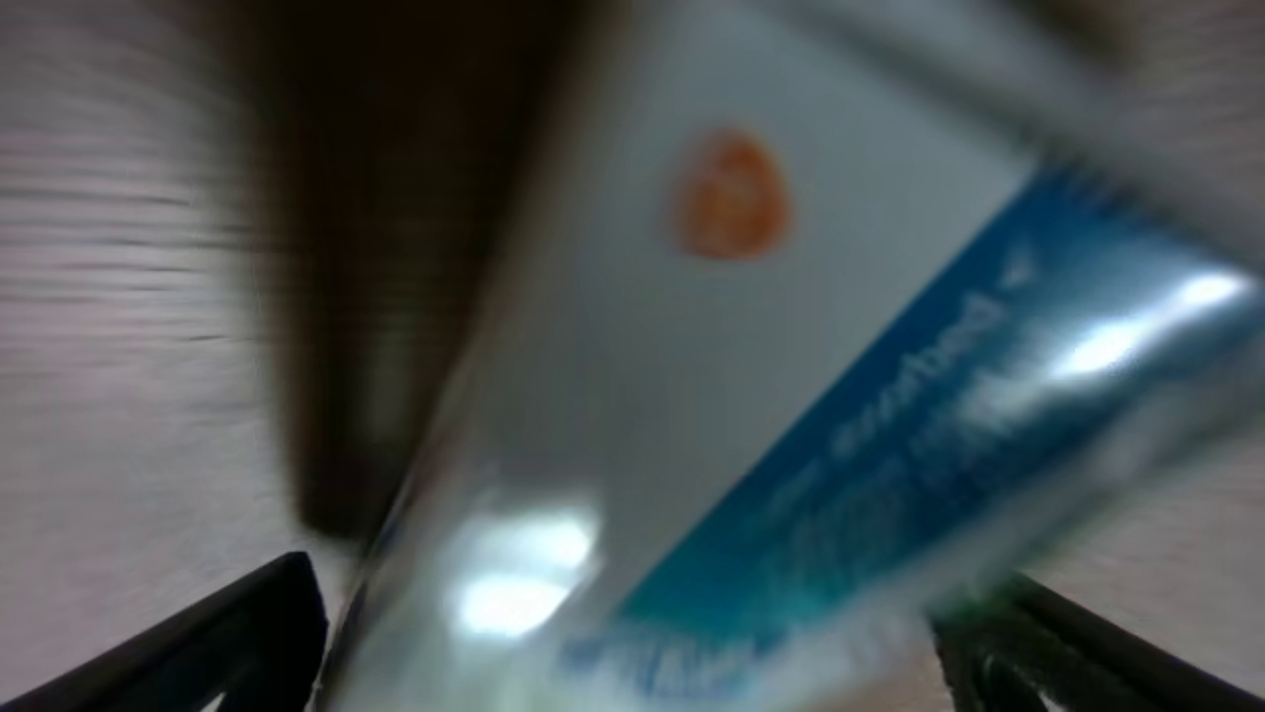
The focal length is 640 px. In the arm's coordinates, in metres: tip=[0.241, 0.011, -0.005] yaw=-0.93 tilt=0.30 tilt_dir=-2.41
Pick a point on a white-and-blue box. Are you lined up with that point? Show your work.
White-and-blue box: pixel (793, 356)
Spot straight below the gripper: (627, 534)
Error right in the picture ≈ 0.019 m
Error up in the picture ≈ 0.038 m
Picture right, in the arm's axes = (cos(yaw), sin(yaw)) = (cos(-0.93), sin(-0.93)) = (0.598, -0.802)
Picture up, in the arm's axes = (-sin(yaw), cos(yaw)) = (0.802, 0.598)
Move = error right × picture right + error up × picture up = 0.019 × (0.598, -0.802) + 0.038 × (0.802, 0.598) = (0.042, 0.007) m
Target = tip + move = (0.241, 0.011) + (0.042, 0.007) = (0.283, 0.018) m
Length of the move = √(0.042² + 0.007²) = 0.043 m
Lined up (within 0.02 m)? 0.043 ≥ 0.02, so no
